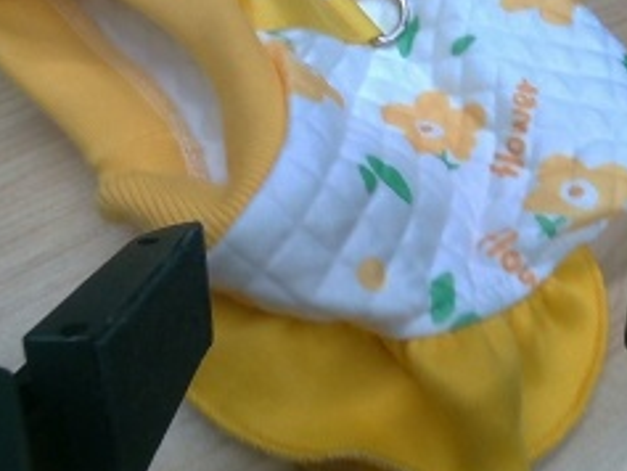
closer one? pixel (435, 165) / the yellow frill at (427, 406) the yellow frill at (427, 406)
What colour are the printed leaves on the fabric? The printed leaves are green.
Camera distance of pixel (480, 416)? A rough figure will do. 11 centimetres
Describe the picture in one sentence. A close-up view shows a small floral garment with yellow trim lying on a light wood-look surface, with a black gripper part at the lower left.
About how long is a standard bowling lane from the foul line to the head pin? About 18 metres (60 feet)
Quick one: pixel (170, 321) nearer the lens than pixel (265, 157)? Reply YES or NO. YES
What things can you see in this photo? There is a small quilted garment with a metal ring, part of a black gripper, and a pale surface underneath.
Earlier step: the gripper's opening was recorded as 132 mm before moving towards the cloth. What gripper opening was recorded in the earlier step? 132 mm
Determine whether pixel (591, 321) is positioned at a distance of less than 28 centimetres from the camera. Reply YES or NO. YES
